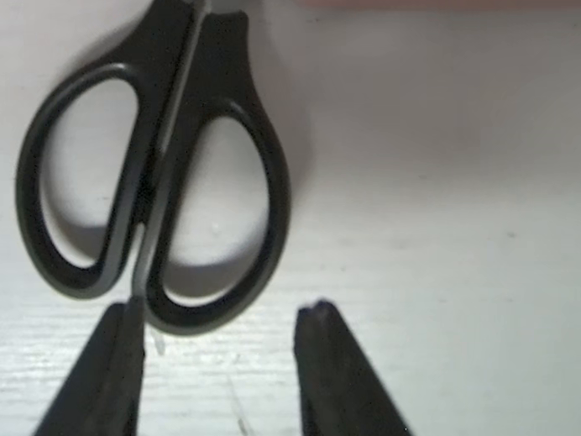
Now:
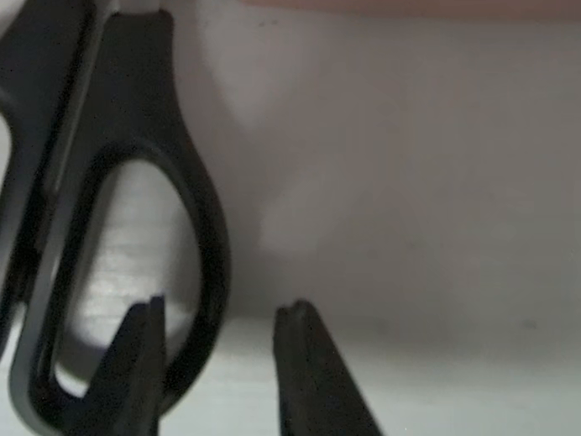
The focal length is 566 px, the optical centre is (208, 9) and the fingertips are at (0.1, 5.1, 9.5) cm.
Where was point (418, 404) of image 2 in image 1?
[435, 302]
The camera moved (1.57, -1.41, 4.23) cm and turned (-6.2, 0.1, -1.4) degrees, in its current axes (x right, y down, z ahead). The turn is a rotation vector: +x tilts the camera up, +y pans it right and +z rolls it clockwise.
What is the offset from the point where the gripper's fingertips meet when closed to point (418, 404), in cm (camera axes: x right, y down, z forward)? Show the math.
Same point in image 1: (435, 302)
Lens distortion: small
With the camera's turn undone = (435, 302) rotated by (6.2, -0.1, 1.4) degrees = (417, 233)
Parallax in y = 233 − 404 = -171 px
Pixels from centre = 233 − 9 = 224 px
Depth = (focal length × move down − pixels from centre × move ahead) / parallax = (566 × (-1.41) − 224 × 4.23) / (-171) = (-798.06 − 947.52) / (-171) = -1745.58 / (-171) = 10.2 cm
Right of the camera ≈ 3.8 cm
Down from the camera ≈ 6.6 cm
From the fingertips = (right, down, depth) − fingertips = (3.8, 6.6, 10.2) − (0.1, 5.1, 9.5) = (3.7, 1.5, 0.7) cm
Between the fingers? maybe
